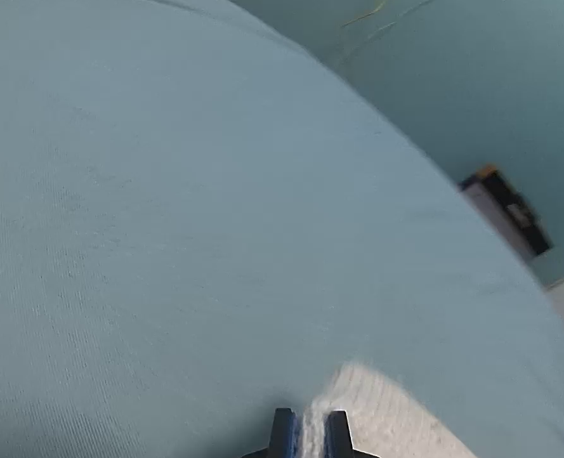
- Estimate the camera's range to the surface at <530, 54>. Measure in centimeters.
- around 98.9 centimeters
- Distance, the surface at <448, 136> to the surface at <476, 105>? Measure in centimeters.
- around 14.8 centimeters
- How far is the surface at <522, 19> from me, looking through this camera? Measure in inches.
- around 36.9 inches
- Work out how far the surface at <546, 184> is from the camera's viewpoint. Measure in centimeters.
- around 120.5 centimeters
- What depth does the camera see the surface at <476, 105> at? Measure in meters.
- around 1.141 meters
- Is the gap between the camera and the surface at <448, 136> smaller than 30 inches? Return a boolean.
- false
